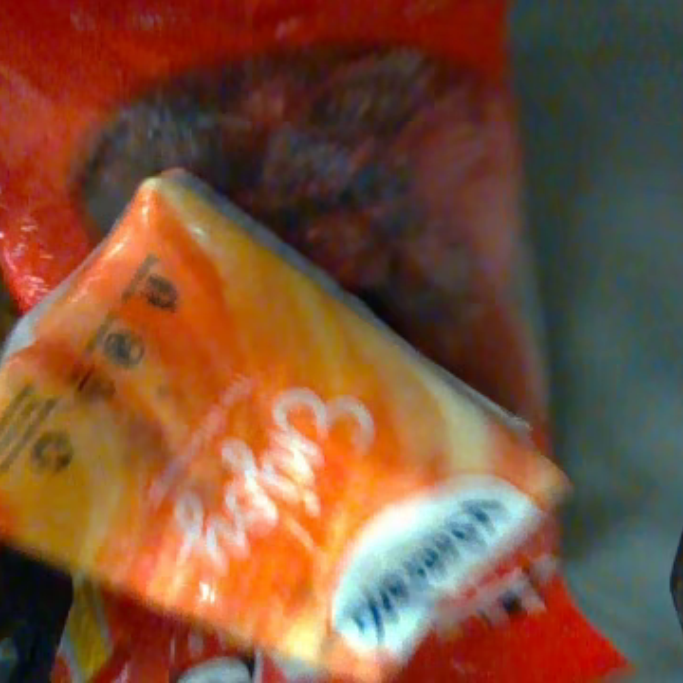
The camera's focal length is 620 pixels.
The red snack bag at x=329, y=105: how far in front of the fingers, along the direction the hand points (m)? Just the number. 0.037
